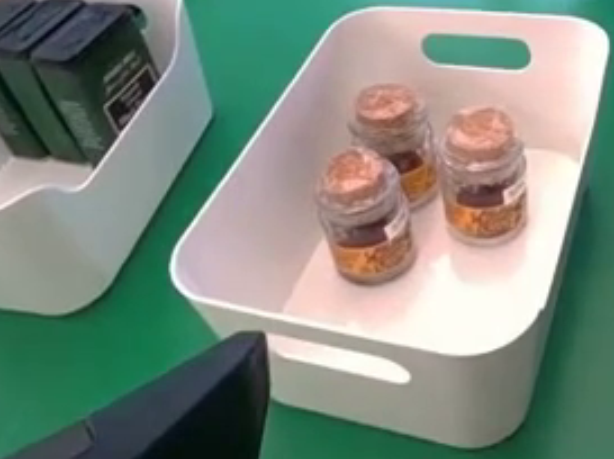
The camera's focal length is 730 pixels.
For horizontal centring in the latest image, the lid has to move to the left.
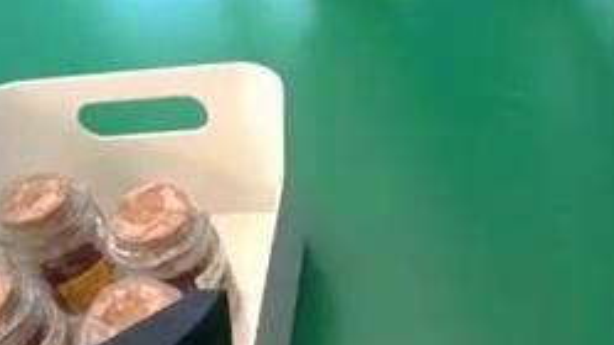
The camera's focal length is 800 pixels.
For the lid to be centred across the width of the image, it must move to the right.
